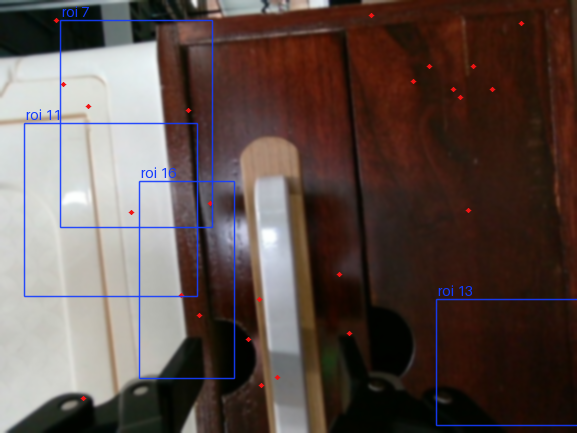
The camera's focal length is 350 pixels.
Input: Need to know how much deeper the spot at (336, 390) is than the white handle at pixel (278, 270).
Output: 0.032 m
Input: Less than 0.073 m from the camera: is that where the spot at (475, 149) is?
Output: No
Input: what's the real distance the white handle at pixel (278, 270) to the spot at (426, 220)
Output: 0.081 m
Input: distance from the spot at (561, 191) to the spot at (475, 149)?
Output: 0.048 m
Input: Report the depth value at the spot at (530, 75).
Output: 0.171 m
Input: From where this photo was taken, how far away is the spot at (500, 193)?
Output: 0.174 m
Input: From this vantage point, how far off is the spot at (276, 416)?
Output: 0.153 m
